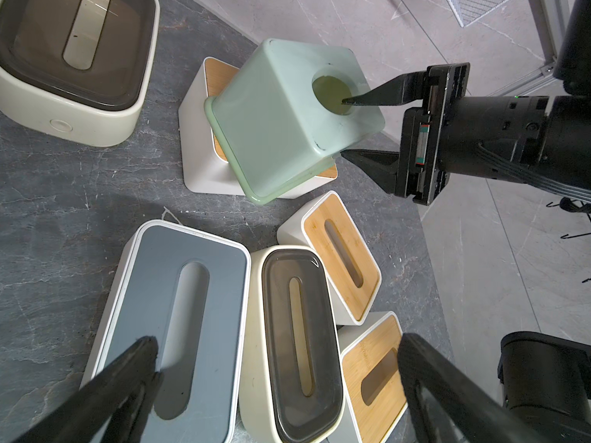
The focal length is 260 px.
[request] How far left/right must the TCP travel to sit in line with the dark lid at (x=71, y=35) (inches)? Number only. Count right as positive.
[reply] -7.8
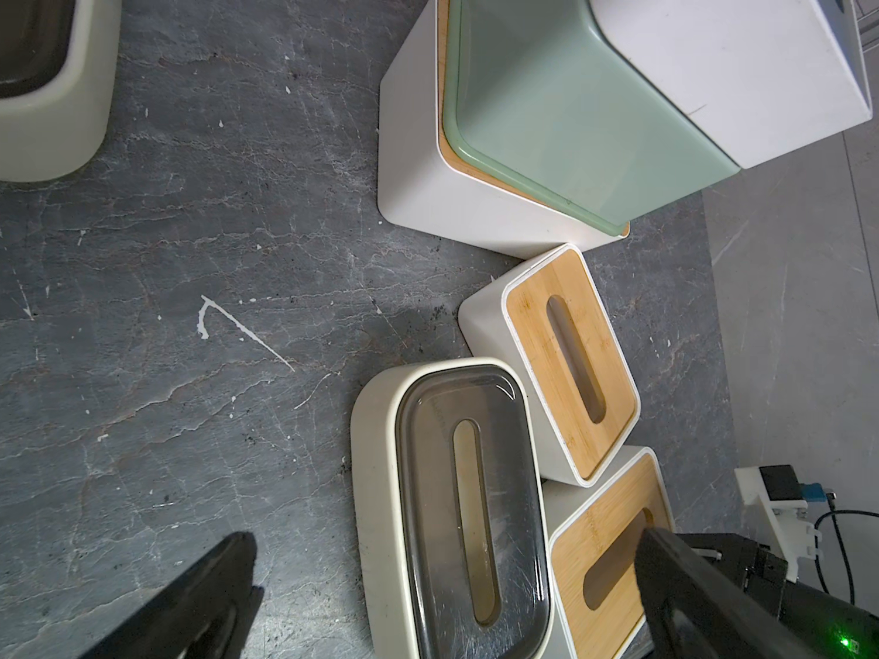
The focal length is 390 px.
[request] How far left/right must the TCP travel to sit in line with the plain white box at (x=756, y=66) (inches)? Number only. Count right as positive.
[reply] 5.9
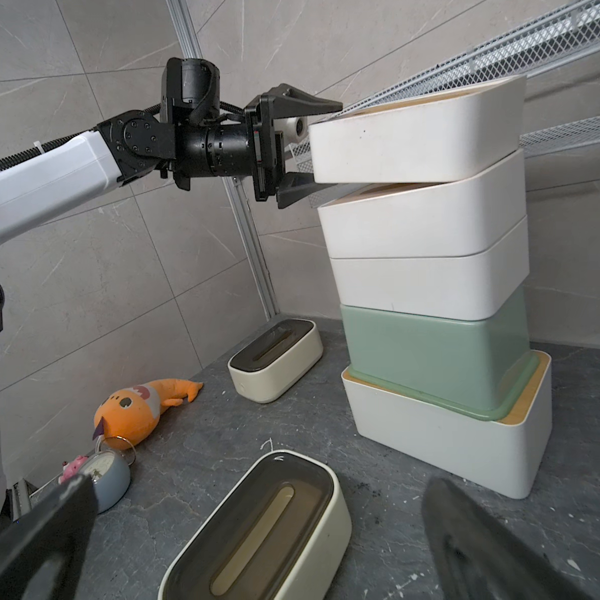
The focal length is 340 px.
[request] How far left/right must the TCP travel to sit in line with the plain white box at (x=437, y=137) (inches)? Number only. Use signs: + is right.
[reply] 5.4
